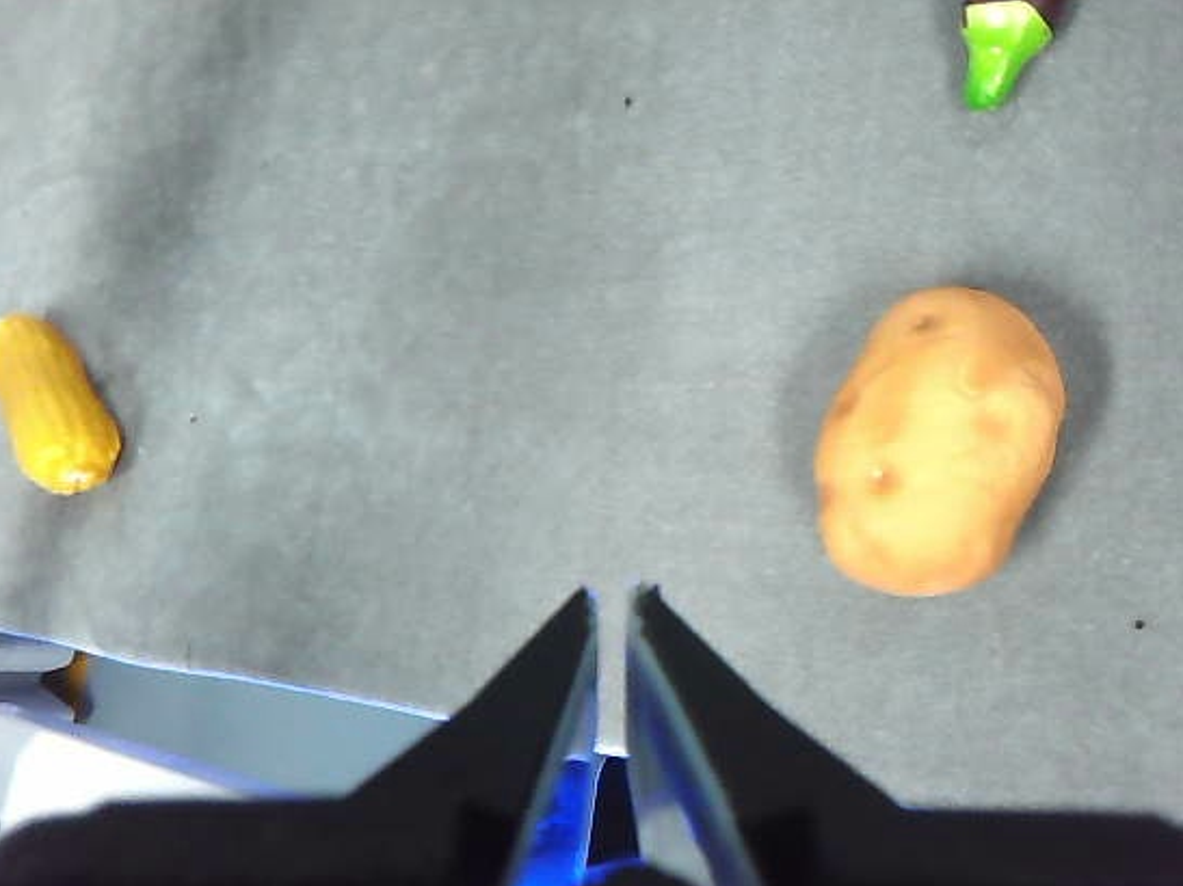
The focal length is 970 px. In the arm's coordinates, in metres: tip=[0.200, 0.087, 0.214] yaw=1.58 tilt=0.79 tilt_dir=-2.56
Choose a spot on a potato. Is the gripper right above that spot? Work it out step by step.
Potato: pixel (941, 441)
Spot straight below the gripper: (933, 658)
Error right in the picture ≈ 0.019 m
Error up in the picture ≈ 0.056 m
Picture right, in the arm's axes = (cos(yaw), sin(yaw)) = (cos(1.58), sin(1.58)) = (-0.009, 1.000)
Picture up, in the arm's axes = (-sin(yaw), cos(yaw)) = (-1.000, -0.009)
Move = error right * picture right + error up * picture up = 0.019 * (-0.009, 1.000) + 0.056 * (-1.000, -0.009) = (-0.056, 0.018) m
Goal = tip + move = (0.200, 0.087) + (-0.056, 0.018) = (0.144, 0.105) m
Distance to move = sqrt((-0.056)^2 + 0.018^2) = 0.059 m
Lined up (within 0.02 m)? 0.059 >= 0.02, so no
